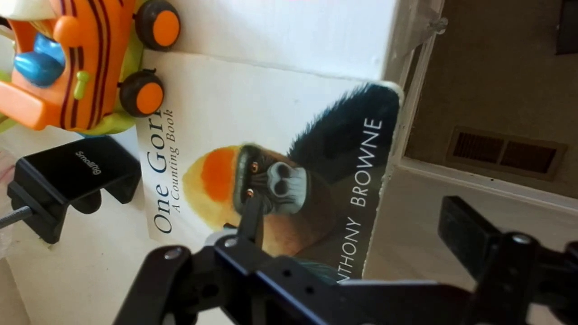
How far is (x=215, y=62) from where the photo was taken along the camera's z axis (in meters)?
0.206

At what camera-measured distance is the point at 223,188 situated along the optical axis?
239 millimetres

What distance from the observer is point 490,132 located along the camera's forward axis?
1.157m

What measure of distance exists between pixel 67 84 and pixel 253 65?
0.351 feet

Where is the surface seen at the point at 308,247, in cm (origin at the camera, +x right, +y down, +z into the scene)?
(1.2, 5.7, 22.8)

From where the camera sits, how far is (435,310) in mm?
86

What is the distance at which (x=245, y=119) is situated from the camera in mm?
211

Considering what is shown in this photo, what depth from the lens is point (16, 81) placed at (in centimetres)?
19.9

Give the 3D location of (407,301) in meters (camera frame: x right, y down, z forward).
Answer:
(0.031, 0.037, 0.089)

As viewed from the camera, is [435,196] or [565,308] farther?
[435,196]

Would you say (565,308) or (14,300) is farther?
(14,300)

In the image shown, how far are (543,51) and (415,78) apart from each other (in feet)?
1.209

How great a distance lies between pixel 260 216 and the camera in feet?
0.456

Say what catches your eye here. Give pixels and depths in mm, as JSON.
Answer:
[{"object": "black clamp", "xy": [76, 171], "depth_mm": 248}, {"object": "book", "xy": [279, 181], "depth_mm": 217}]

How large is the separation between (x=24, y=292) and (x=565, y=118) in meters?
1.438

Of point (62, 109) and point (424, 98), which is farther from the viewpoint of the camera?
point (424, 98)

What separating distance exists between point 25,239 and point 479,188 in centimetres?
126.3

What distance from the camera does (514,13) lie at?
1.001 metres
